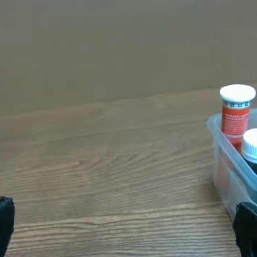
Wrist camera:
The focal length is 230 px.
Of the brown cardboard wall seen at (108,49) and point (216,187), which lies nearer to the camera? Reply in plain English.
Answer:
Point (216,187), by the look of it.
Estimate the distance from the camera to the red bottle seen at (237,113). Reply in plain English.
Answer:
Approximately 24.2 cm.
For point (133,208) and the container seen at (230,160), whose distance to the camera is larger? Reply in plain English.
Answer:
Point (133,208) is farther.
Work out which of point (232,136) and point (150,59) is closer to the camera. Reply in plain English.
Answer:
Point (232,136) is closer.
Measure the container seen at (230,160) to the brown cardboard wall seen at (108,49), straight line. Reply in plain English.
Answer:
approx 41.7 cm
Which of the two, point (193,145) or point (29,84), is further from the camera? Reply in plain English.
Answer:
Point (29,84), it's more distant.
